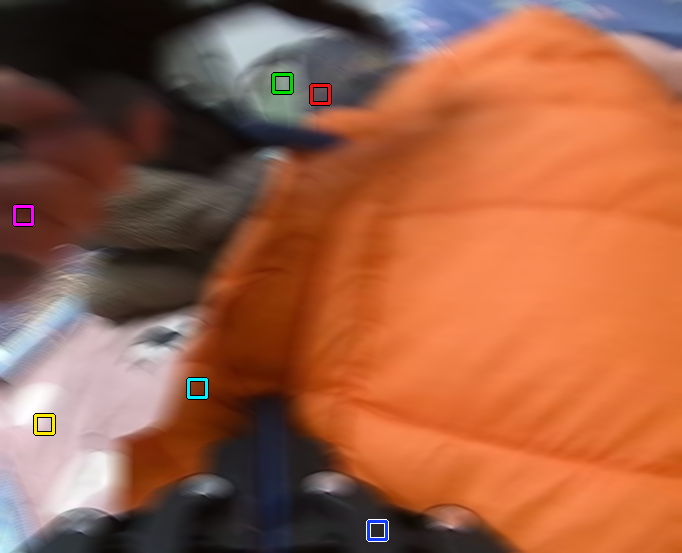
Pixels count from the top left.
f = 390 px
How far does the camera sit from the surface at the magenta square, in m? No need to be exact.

0.09 m

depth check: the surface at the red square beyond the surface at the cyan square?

yes

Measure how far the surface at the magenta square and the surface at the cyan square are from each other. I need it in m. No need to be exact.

0.08 m

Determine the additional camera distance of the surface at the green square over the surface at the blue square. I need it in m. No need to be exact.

1.39 m

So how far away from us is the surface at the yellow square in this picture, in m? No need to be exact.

0.31 m

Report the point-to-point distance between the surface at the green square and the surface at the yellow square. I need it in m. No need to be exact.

1.49 m

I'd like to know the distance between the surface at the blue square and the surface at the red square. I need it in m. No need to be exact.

1.50 m

